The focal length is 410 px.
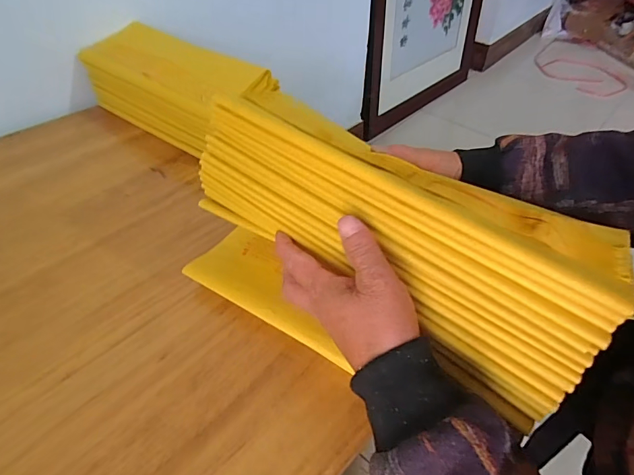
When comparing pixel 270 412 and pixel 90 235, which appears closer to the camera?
pixel 270 412

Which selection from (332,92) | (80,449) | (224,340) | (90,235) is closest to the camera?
(80,449)

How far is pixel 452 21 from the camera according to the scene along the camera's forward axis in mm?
1527

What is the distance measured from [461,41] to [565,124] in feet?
1.87

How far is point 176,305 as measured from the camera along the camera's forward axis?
409 mm

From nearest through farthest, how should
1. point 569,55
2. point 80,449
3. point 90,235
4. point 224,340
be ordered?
point 80,449 < point 224,340 < point 90,235 < point 569,55

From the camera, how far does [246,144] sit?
33.3 centimetres

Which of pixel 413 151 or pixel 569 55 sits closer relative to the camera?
pixel 413 151

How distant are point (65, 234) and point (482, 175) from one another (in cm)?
45.7

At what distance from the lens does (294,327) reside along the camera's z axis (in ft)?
1.19

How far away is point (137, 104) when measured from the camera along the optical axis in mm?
606

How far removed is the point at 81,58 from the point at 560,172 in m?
0.67

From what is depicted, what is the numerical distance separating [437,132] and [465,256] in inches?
56.35

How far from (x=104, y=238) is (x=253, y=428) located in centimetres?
28.8

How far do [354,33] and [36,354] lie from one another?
1085mm

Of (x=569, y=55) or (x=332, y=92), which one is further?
(x=569, y=55)

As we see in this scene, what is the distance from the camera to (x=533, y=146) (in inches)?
14.04

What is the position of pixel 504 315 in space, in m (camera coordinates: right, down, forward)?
(0.124, 0.052, 0.268)

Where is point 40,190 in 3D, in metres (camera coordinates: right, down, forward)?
(-0.352, -0.060, 0.534)

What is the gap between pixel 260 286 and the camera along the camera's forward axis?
1.283ft

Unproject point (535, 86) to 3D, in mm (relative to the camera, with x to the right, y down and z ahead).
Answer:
(939, -650, 1739)

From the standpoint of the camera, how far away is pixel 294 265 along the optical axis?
29.8cm

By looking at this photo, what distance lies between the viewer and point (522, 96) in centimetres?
171.0
